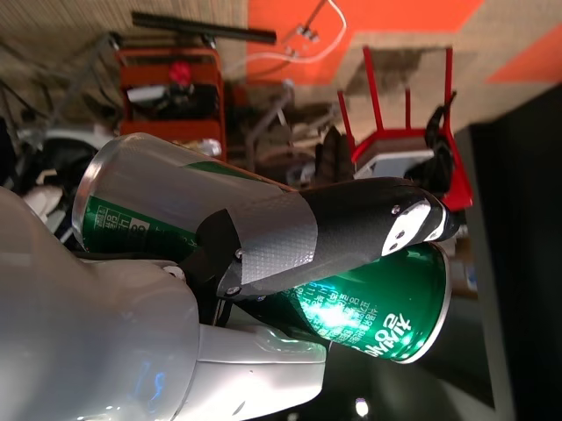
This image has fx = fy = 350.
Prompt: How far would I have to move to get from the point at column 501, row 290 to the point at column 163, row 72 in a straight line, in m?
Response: Straight line: 2.87 meters.

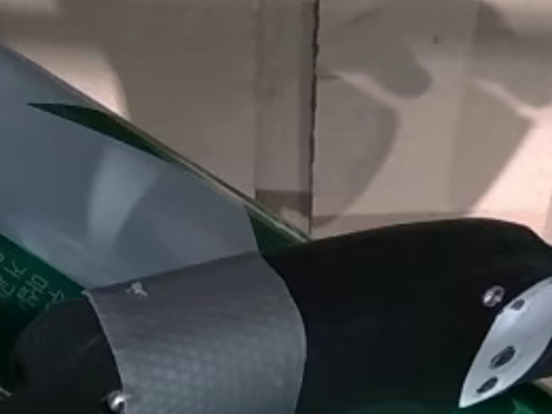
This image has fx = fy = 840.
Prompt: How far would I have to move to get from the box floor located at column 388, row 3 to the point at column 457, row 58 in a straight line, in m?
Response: Straight line: 0.03 meters.

